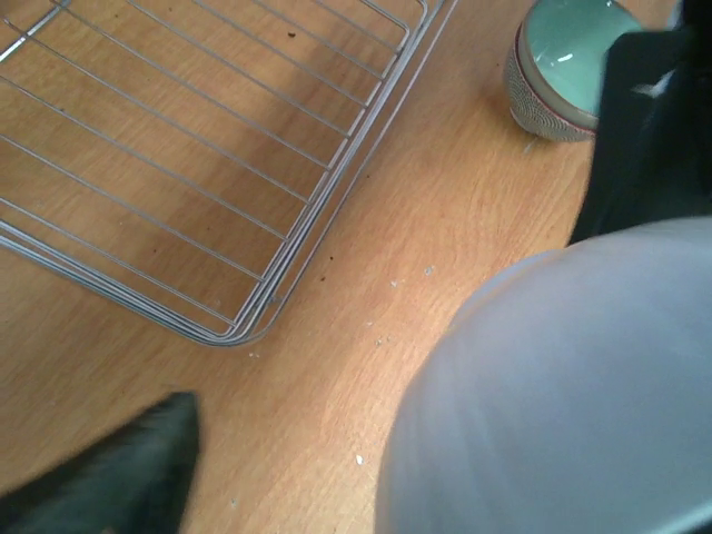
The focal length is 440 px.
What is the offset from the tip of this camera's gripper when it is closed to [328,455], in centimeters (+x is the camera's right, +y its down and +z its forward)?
(-1.5, 8.2, 16.6)

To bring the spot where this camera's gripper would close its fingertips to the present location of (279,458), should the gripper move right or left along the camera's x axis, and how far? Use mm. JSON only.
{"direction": "left", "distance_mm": 43}

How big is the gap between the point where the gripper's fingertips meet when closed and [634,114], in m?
0.10

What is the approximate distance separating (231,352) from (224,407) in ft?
0.10

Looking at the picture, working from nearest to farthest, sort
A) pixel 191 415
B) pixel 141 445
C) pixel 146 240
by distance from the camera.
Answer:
pixel 141 445 < pixel 191 415 < pixel 146 240

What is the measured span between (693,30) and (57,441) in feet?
1.01

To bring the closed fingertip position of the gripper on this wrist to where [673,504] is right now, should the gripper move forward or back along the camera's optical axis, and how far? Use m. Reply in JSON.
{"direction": "back", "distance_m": 0.043}

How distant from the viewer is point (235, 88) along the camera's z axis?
314 mm

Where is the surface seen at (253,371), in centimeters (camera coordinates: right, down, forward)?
(-6.0, 6.5, 26.3)

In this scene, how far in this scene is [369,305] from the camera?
0.30m

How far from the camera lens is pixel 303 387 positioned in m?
0.27

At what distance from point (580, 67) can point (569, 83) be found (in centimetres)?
3.1

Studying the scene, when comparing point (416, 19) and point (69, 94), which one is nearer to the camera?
point (69, 94)

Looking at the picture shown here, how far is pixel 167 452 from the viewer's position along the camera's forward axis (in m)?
0.08

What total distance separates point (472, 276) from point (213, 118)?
21.8 cm

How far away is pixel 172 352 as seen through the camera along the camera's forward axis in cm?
25.3

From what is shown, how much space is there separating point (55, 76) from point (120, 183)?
8.5cm

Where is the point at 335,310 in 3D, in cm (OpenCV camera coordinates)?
(-1.1, 3.1, 28.8)

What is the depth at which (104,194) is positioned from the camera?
0.871 feet

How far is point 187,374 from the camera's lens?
0.826ft

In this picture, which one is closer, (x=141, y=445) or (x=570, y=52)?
(x=141, y=445)

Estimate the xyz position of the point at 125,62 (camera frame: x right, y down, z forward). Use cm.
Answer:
(-15.5, -13.7, 29.5)

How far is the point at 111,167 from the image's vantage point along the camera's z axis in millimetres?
273

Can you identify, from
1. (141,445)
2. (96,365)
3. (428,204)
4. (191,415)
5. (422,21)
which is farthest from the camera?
(422,21)

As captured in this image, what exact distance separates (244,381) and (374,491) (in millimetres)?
104

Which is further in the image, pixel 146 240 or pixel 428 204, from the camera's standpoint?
pixel 428 204

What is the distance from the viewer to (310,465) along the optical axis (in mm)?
257
